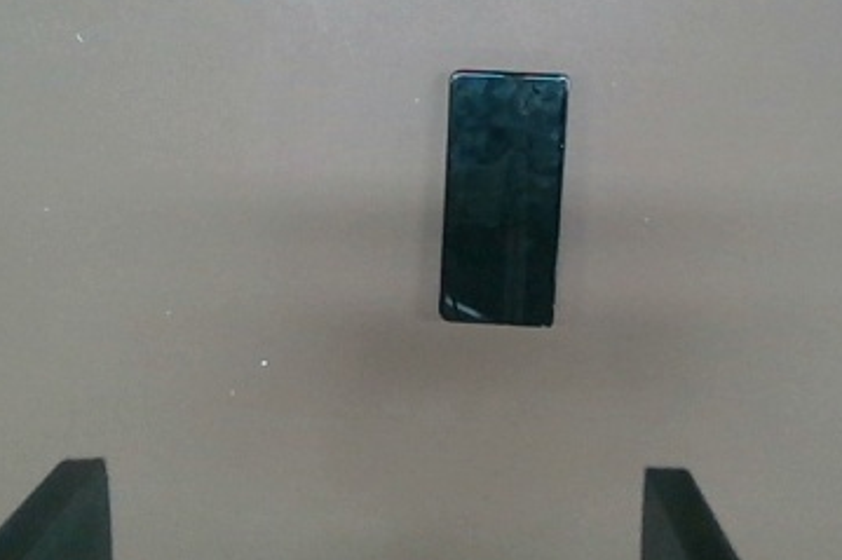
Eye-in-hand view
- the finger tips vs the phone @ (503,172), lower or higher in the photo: lower
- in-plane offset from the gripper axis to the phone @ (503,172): 5.1 cm to the right, 0.5 cm up
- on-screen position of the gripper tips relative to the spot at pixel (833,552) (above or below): above
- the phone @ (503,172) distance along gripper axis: 39.9 cm
